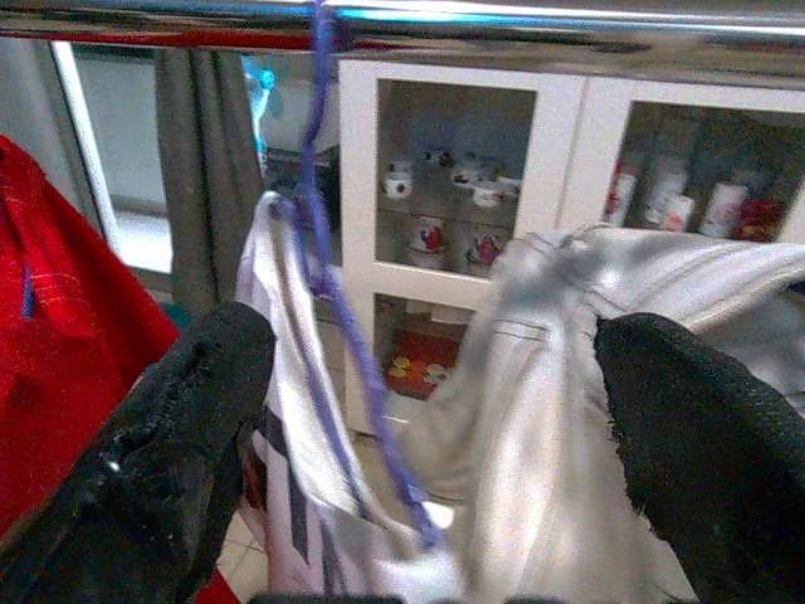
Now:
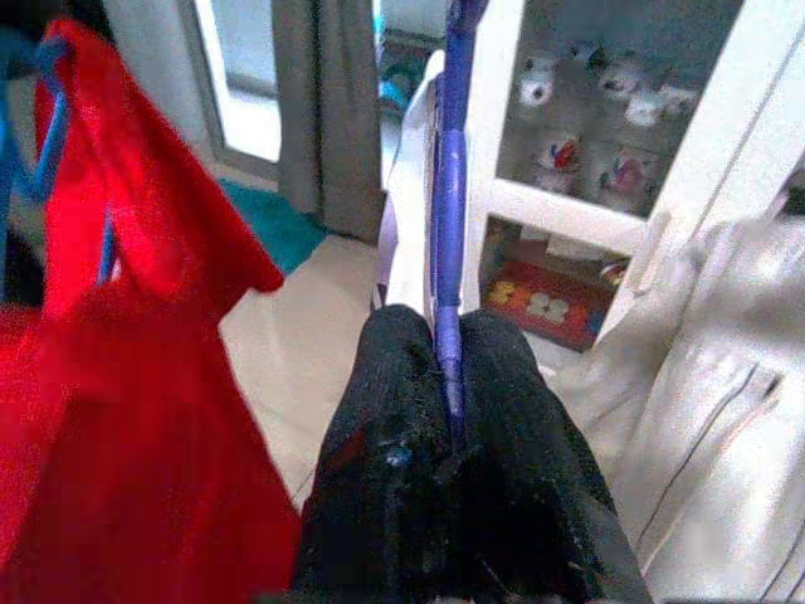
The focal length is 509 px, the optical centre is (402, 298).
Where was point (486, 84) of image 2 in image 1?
[360, 185]
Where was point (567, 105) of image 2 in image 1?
[428, 197]
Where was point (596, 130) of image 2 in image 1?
[454, 215]
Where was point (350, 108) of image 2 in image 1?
[240, 216]
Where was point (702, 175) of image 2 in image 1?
hidden
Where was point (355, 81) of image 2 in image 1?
[243, 192]
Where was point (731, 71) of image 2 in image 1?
[539, 164]
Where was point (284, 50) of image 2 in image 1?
[173, 169]
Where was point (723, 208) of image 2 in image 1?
hidden
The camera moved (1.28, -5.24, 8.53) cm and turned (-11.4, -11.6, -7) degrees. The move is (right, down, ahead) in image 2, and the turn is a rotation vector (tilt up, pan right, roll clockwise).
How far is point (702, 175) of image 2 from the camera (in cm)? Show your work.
In image 1: hidden, so can't triangulate
Depth by eye ≈ 63.8 cm
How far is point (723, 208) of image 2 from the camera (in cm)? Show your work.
In image 1: hidden, so can't triangulate
Depth by eye ≈ 64.9 cm
